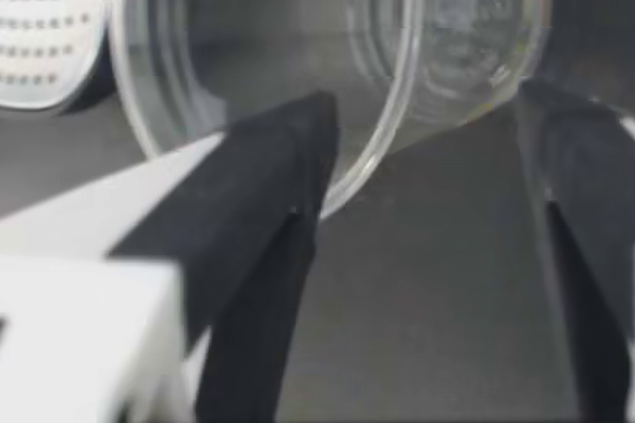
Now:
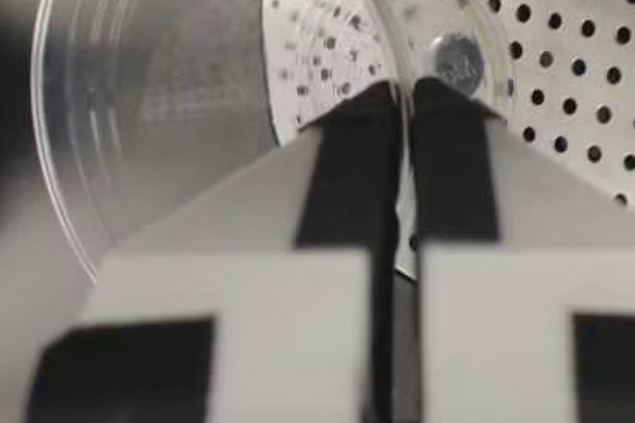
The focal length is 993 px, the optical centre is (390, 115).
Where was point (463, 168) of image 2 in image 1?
on the gripper
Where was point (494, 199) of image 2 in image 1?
on the gripper
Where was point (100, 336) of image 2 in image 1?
on the gripper
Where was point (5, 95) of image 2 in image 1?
out of view
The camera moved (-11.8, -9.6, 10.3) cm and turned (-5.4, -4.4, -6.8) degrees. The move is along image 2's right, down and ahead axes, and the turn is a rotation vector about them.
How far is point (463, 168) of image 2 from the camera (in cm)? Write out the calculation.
In image 1: it moves with the camera, so can't triangulate
Depth ~ 8.8 cm
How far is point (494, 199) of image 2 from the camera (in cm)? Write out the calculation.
In image 1: it moves with the camera, so can't triangulate
Depth ~ 8.1 cm
